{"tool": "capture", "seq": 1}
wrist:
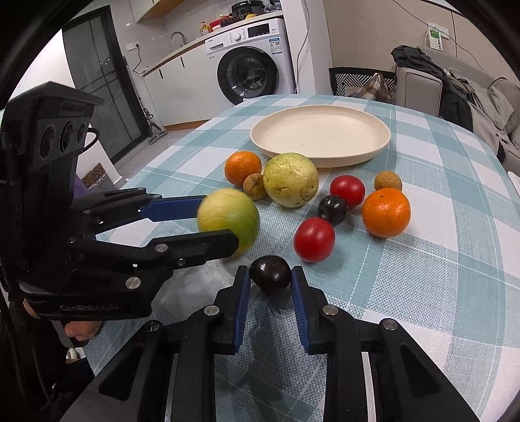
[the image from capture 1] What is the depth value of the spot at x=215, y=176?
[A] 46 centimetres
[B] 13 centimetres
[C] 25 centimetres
C

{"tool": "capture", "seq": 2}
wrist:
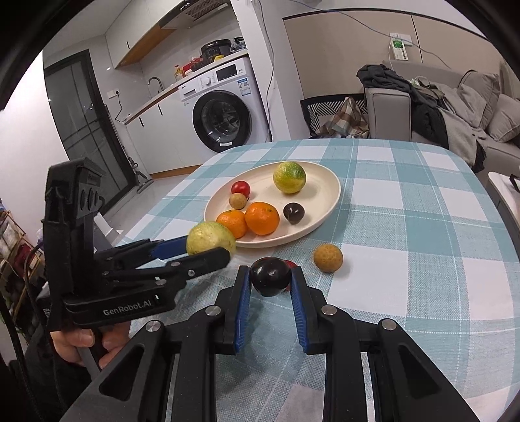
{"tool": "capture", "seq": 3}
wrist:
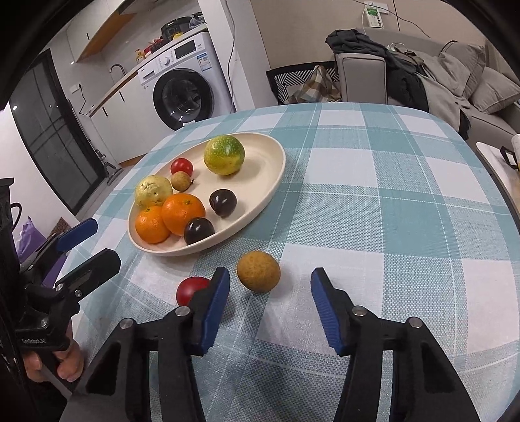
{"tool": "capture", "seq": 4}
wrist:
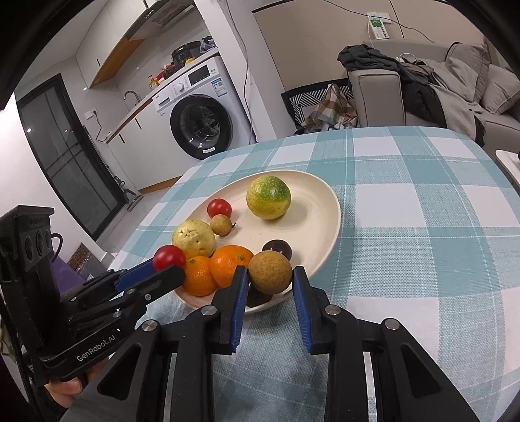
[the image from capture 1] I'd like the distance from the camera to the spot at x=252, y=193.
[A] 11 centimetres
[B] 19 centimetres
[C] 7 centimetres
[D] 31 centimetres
B

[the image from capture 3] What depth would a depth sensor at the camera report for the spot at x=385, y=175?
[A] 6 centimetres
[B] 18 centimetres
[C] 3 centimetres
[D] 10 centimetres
B

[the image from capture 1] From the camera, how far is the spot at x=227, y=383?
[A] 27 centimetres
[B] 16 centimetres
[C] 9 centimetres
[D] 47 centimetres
C

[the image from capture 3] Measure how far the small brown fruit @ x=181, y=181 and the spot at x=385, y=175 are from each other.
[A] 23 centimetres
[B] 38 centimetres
A

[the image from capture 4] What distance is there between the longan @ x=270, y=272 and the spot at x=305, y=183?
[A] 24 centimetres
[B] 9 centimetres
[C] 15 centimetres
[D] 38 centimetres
C

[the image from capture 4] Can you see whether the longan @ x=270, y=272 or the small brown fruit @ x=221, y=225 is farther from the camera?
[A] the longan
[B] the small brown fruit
B

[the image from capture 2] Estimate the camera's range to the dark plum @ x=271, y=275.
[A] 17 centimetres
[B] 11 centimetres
B

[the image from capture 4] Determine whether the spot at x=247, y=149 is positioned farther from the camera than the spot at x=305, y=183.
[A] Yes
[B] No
A

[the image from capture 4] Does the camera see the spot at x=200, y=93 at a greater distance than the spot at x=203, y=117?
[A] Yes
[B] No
B

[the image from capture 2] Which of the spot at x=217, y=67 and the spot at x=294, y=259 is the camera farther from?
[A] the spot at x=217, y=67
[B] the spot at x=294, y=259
A

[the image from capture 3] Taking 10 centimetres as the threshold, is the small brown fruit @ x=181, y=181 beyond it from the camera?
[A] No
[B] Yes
B

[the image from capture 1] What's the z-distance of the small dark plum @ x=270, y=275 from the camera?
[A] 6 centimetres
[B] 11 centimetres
B

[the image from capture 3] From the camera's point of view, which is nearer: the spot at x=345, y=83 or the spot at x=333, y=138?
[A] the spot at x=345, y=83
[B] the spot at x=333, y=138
B

